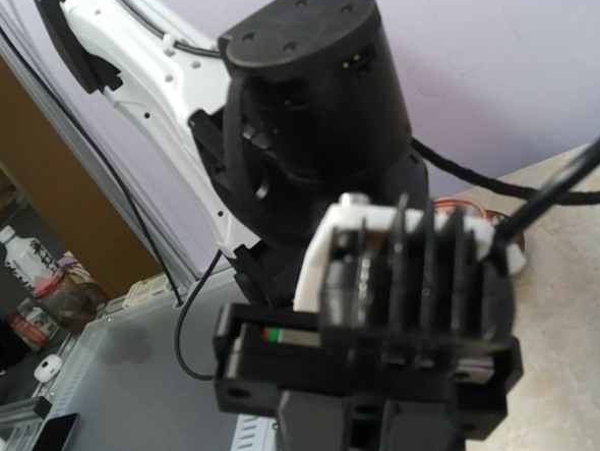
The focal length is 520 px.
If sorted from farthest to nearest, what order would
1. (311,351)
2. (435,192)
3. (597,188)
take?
(435,192) → (597,188) → (311,351)

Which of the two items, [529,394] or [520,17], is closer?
[529,394]

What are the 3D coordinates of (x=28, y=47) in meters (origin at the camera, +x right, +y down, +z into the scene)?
(-0.370, -0.245, 0.640)

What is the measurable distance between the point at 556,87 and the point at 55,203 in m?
1.433

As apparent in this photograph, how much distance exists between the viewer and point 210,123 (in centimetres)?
26.8

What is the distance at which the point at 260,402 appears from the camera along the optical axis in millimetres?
159

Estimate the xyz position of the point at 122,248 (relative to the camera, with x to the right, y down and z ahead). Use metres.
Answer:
(-0.565, 0.074, 1.599)

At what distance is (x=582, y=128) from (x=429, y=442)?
624 millimetres

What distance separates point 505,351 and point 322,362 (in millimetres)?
61

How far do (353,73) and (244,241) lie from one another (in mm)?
318

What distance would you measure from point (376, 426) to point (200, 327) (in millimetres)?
582

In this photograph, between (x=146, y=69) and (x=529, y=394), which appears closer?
(x=146, y=69)

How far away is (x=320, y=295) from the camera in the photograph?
0.291 feet

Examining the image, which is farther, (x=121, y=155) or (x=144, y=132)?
(x=121, y=155)

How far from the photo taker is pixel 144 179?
74.3 centimetres

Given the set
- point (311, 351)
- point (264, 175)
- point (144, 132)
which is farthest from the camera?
point (144, 132)

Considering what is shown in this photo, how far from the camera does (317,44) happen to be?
162mm

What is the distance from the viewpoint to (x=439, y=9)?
1.892 ft

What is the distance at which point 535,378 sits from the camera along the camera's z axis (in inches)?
15.40

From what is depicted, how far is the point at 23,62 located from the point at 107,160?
6.96 inches

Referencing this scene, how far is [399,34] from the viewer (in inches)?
23.59

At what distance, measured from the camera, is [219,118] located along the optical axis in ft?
0.893

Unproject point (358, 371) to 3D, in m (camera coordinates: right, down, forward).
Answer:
(0.017, 0.043, 0.150)
